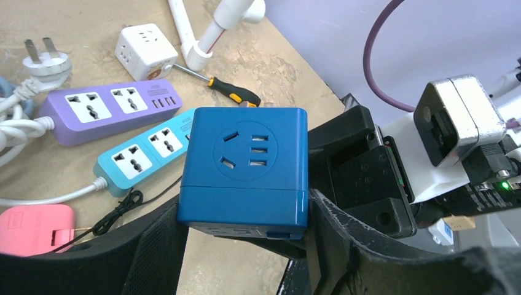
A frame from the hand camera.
Q1. Suppose a gust pushed the purple power strip leftward in the camera's view. Would that bring it nearer to the blue socket block at (243, 196) side to side?
A1. No

Q2. Measured horizontally, which is nearer the left border of the photo: the blue socket block at (243, 196) or the pink adapter?
A2. The pink adapter

Q3. If a hand at the photo's centre reaches for the purple power strip, does it go left or right?
A3. Left

Q4. Say someone nudges the pink adapter straight away from the middle of the picture. Would it slide left or right?
A4. Left

Q5. If the image is read out row by row starting from the top, is the blue socket block at (243, 196) reached after the purple power strip?
A5. Yes

